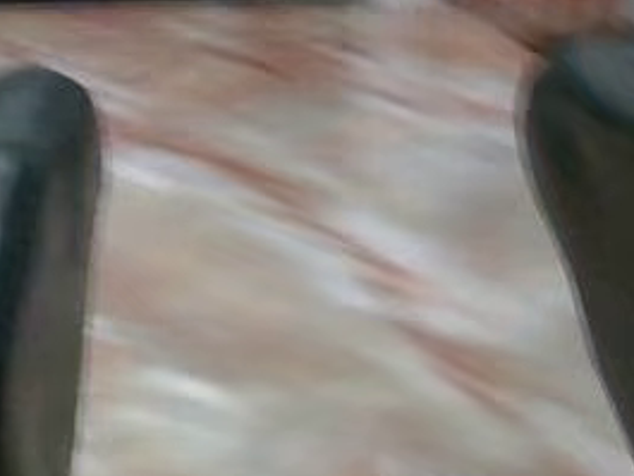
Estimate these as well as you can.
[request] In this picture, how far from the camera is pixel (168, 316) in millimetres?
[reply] About 372 mm
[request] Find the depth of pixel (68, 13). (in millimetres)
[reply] About 859 mm
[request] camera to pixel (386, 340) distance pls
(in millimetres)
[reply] About 369 mm
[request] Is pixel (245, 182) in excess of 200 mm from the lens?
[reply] Yes
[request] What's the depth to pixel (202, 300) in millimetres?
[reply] About 385 mm
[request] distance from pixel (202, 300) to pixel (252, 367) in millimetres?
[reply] About 50 mm
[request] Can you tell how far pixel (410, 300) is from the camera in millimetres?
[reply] About 399 mm
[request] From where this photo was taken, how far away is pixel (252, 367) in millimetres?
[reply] About 346 mm
